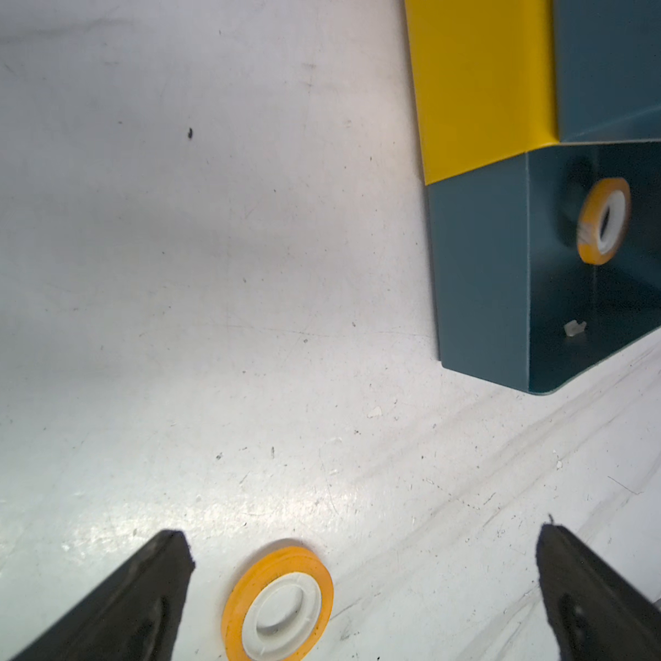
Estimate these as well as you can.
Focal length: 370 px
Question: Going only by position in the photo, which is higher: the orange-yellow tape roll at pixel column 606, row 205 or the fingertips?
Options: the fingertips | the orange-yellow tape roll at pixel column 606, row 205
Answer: the orange-yellow tape roll at pixel column 606, row 205

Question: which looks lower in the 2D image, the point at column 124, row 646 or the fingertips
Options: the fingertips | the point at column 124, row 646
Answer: the point at column 124, row 646

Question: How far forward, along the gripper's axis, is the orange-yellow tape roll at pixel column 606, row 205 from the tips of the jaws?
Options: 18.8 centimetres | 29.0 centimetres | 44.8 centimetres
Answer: 18.8 centimetres

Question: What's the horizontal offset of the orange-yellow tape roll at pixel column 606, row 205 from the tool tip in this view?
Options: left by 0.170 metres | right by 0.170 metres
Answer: right by 0.170 metres

